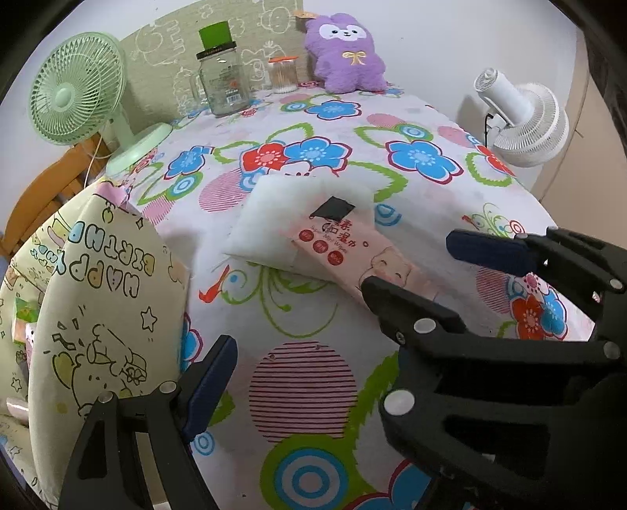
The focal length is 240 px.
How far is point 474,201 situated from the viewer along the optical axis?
172 mm

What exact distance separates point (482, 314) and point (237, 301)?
15.5 centimetres

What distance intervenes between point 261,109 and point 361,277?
363mm

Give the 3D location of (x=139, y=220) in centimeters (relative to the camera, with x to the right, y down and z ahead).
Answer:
(-9.5, -2.9, 10.3)

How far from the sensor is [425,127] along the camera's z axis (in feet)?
0.82

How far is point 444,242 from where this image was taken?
152mm

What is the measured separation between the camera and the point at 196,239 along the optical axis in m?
0.18

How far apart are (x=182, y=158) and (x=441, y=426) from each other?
0.37 metres

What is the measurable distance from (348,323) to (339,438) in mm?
63

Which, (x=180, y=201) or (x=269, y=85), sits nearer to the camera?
(x=180, y=201)

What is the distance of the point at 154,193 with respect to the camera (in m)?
0.23

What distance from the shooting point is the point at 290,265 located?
14.2 centimetres

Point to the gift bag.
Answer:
(98, 298)

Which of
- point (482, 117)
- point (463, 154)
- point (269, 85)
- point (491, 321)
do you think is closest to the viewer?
point (491, 321)

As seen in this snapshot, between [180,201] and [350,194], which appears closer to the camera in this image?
[350,194]

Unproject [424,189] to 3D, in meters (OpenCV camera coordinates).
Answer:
(0.093, -0.073, 0.183)

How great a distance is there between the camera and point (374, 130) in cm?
24.6

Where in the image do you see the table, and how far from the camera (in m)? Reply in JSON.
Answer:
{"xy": [451, 204], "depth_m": 0.171}

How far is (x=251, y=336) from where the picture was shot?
0.13 m
